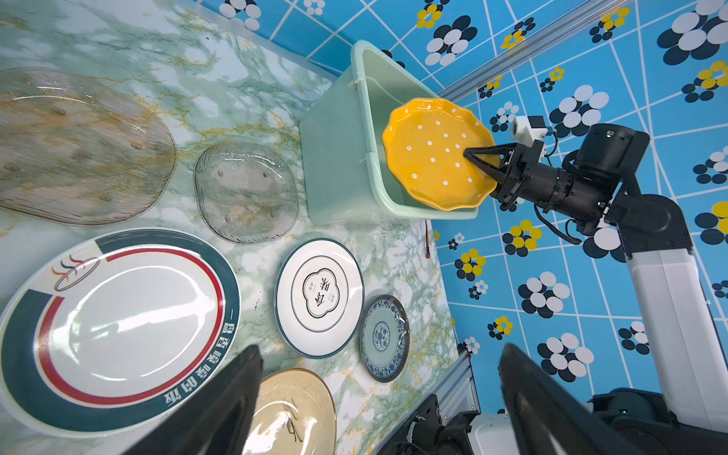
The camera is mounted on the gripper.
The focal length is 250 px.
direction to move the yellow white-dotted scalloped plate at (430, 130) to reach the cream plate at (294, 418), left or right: left
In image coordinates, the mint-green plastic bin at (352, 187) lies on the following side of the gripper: left.
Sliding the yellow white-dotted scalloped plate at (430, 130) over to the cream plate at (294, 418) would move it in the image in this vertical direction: down.
